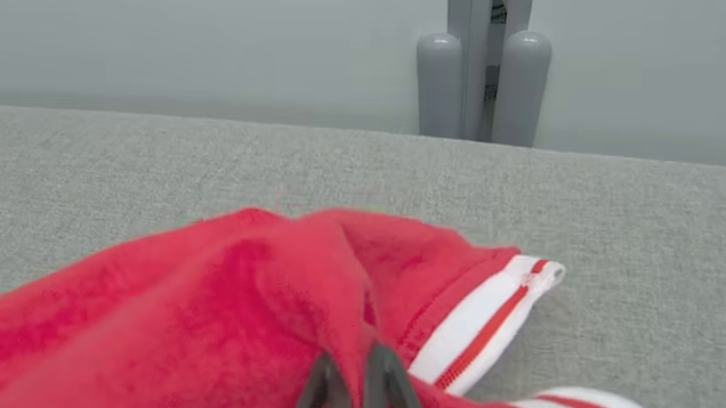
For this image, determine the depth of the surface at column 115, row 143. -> 266 millimetres
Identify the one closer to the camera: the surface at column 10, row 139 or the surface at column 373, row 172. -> the surface at column 373, row 172
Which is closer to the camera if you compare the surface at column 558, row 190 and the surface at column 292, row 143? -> the surface at column 558, row 190
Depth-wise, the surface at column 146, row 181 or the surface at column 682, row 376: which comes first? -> the surface at column 682, row 376
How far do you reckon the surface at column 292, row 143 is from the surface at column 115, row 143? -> 84 millimetres
